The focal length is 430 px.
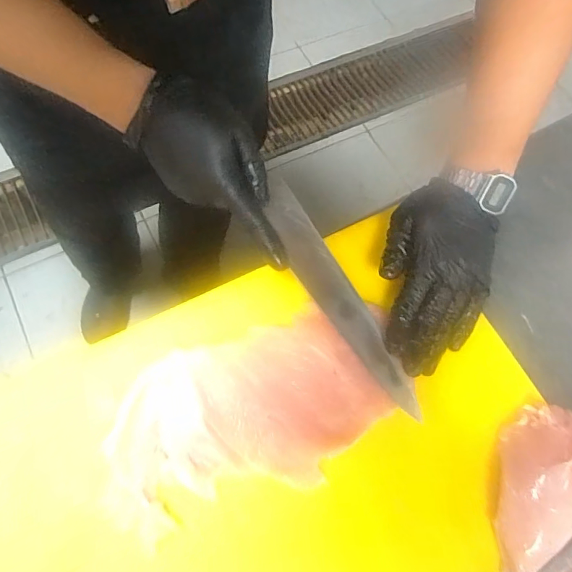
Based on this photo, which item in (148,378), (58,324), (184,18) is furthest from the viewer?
(58,324)

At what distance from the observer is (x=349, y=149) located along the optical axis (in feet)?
4.938

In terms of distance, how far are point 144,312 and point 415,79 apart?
4.037 ft

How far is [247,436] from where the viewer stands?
0.322 m

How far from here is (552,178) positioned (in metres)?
0.601

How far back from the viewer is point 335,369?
34.7cm

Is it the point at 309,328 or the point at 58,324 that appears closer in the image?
the point at 309,328

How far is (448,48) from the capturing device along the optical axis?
1541 millimetres

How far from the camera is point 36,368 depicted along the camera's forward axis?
3.616 feet

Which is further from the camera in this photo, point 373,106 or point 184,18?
point 373,106

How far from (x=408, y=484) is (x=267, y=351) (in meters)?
0.154

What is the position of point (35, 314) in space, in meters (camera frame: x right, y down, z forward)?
(-0.674, 0.076, 1.167)

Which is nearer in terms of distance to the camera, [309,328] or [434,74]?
[309,328]

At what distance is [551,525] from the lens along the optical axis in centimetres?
30.5

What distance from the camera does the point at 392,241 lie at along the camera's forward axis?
369 millimetres

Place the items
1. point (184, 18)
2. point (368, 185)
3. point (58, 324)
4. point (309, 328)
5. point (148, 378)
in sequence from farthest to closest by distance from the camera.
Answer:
1. point (368, 185)
2. point (58, 324)
3. point (184, 18)
4. point (309, 328)
5. point (148, 378)

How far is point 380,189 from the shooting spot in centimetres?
146.0

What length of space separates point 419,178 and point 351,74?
47.9cm

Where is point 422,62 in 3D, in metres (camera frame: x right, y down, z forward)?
(0.491, -0.802, 1.554)

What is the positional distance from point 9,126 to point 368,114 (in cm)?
121.2

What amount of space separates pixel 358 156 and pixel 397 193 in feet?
0.626

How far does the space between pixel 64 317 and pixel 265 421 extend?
3.468ft

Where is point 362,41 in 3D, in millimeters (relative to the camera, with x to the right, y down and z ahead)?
(310, -988, 1750)
